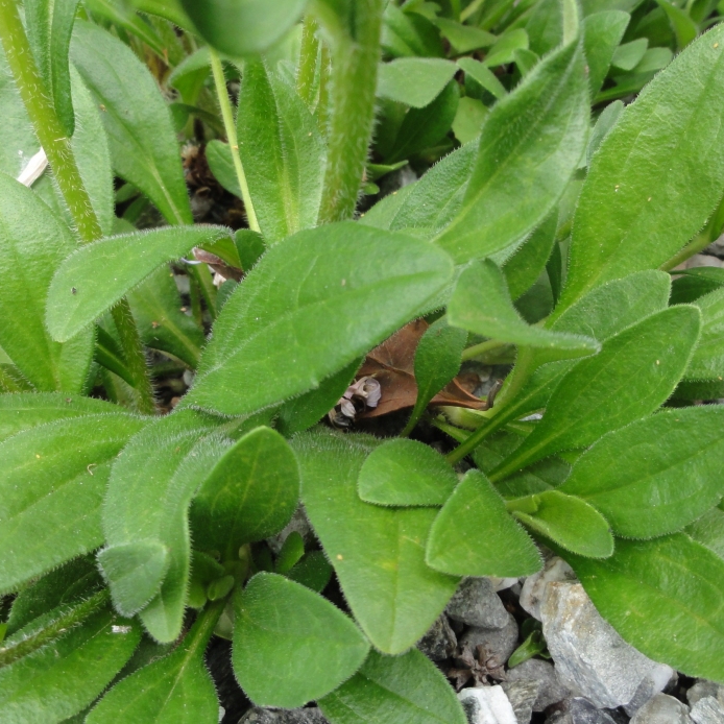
the bright green foliage at (313, 312) width estimate ... 2.5 centimetres
the hairy stem at (232, 136) z distance from camera ... 28.2 centimetres
